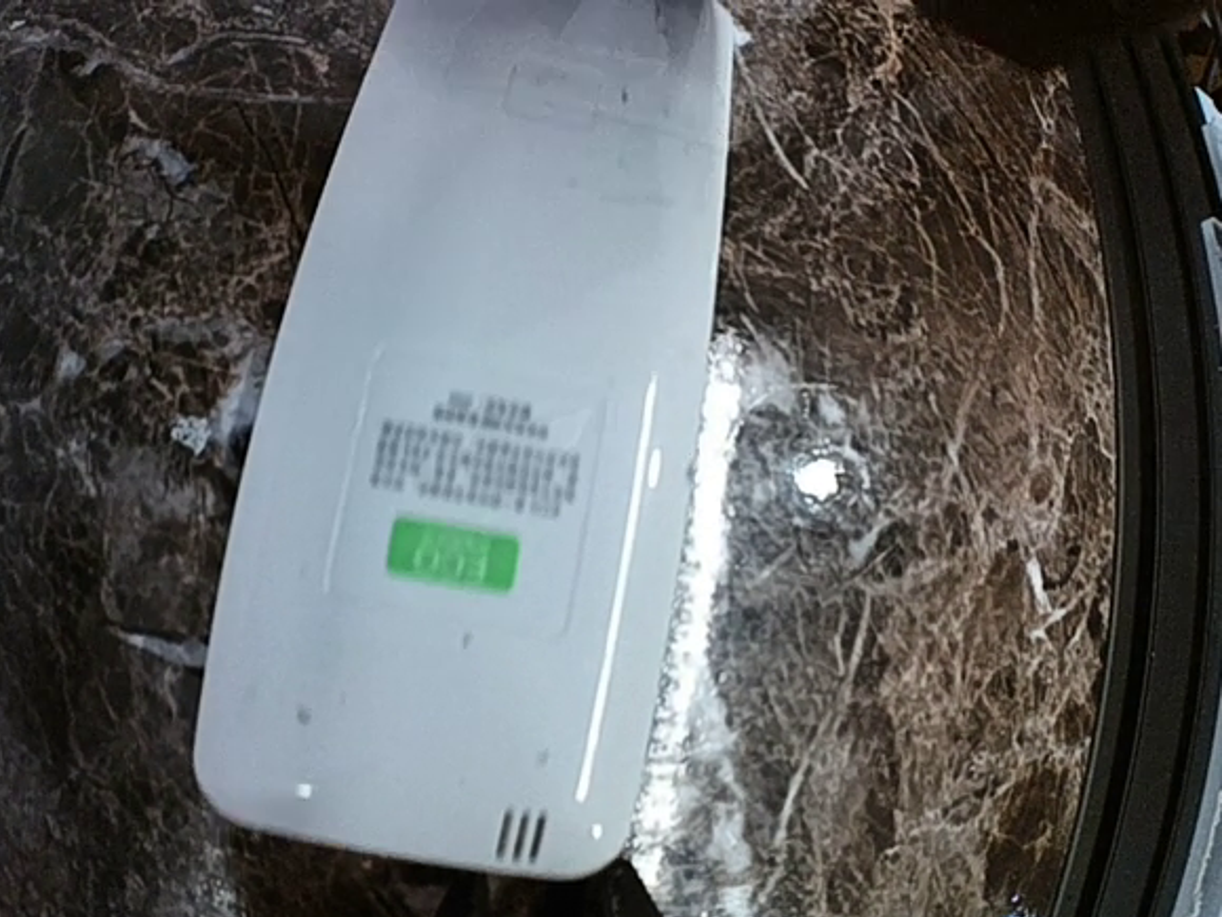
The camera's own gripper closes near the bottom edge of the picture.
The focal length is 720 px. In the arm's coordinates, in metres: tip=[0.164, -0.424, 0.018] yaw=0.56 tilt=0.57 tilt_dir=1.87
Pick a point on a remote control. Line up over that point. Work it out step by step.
Remote control: pixel (485, 422)
Going straight down, the gripper lands at: (542, 880)
Error right in the picture ≈ -0.009 m
Error up in the picture ≈ 0.062 m
Picture right, in the arm's axes = (cos(yaw), sin(yaw)) = (cos(0.56), sin(0.56)) = (0.847, 0.531)
Picture up, in the arm's axes = (-sin(yaw), cos(yaw)) = (-0.531, 0.847)
Move = error right × picture right + error up × picture up = -0.009 × (0.847, 0.531) + 0.062 × (-0.531, 0.847) = (-0.041, 0.048) m
Goal = tip + move = (0.164, -0.424) + (-0.041, 0.048) = (0.123, -0.376) m
Length of the move = √((-0.041)² + 0.048²) = 0.063 m
Lined up to begin with (within 0.02 m)? 0.063 ≥ 0.02, so no
